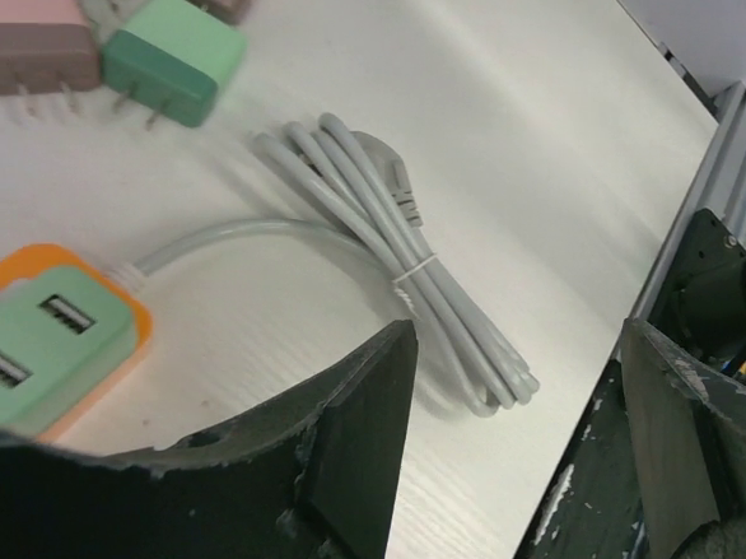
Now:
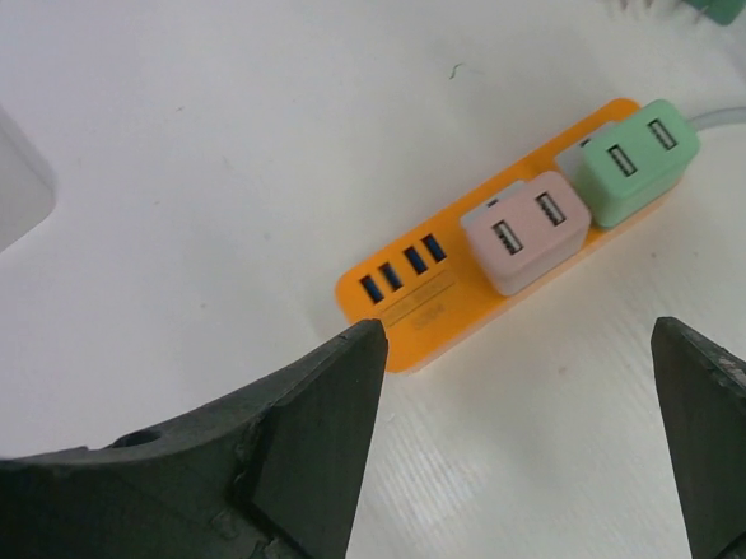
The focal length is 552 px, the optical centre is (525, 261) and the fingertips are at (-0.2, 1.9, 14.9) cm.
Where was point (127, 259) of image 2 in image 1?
out of view
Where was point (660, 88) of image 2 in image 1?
[115, 207]
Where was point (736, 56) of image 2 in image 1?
[215, 161]
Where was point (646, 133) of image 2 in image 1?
[39, 317]
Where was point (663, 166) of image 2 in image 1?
[79, 354]
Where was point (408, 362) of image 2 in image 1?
out of view
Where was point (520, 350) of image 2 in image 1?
out of view
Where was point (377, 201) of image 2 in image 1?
out of view
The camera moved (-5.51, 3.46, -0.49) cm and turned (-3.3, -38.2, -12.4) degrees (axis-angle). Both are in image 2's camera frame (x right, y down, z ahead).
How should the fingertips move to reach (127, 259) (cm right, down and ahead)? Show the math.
Same point in image 1: out of view, so can't triangulate
Depth ≈ 26.2 cm
Right of the camera ≈ -19.1 cm
Down from the camera ≈ -0.1 cm
From the fingertips = (right, down, depth) - fingertips = (-19.1, -0.1, 26.2) - (-0.2, 1.9, 14.9) = (-18.9, -2.0, 11.3) cm
Would closing now pinch that exact spot? no
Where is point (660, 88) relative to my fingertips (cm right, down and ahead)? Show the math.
Same point in image 1: (115, 207)
Lens distortion: small
With the camera's turn undone = (115, 207) rotated by (3.3, 38.2, 12.4) degrees = (556, 152)
Parallax in x = 556 - 660 = -104 px
Pixels from centre = 556 - 525 = 31 px
Depth = (focal length * move right - pixels from centre * move ahead) / parallax = (552 * (-5.51) - 31 * (-0.49)) / (-104) = (-3041.52 - (-15.19)) / (-104) = -3026.33 / (-104) = 29.1 cm
Right of the camera = (x - centre x) * depth / focal length = (660 - 525) * 29.1 / 552 = 7.1 cm
Down from the camera = (y - centre y) * depth / focal length = (88 - 261) * 29.1 / 552 = -9.1 cm
From the fingertips = (right, down, depth) - fingertips = (7.1, -9.1, 29.1) - (-0.2, 1.9, 14.9) = (7.3, -11.0, 14.2) cm
Would closing now pinch that exact spot? no
